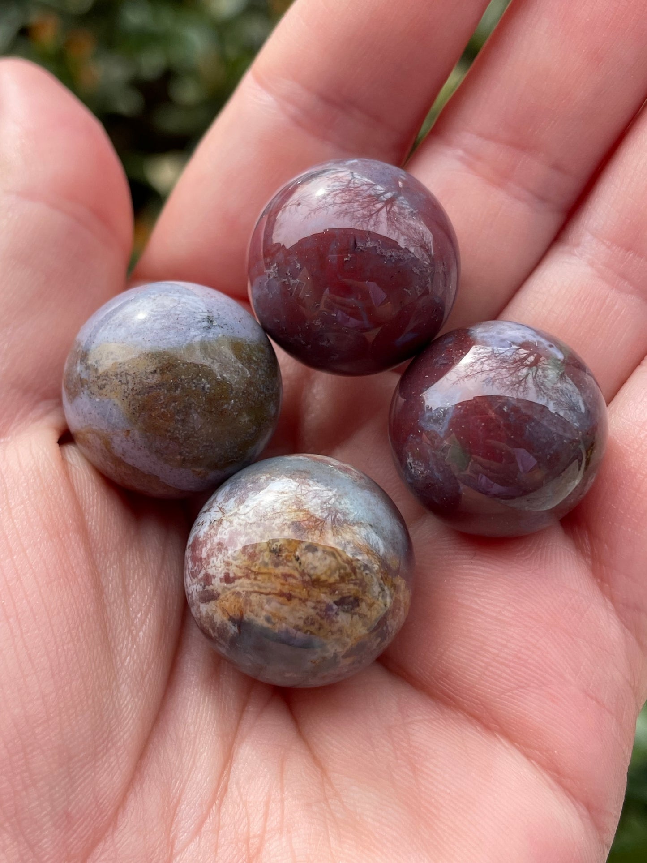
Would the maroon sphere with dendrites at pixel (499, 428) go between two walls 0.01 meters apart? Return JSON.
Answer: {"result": false}
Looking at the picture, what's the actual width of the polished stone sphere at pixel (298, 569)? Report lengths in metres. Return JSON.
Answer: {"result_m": 0.025}
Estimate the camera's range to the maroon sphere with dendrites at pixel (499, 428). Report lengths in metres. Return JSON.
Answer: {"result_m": 0.130}
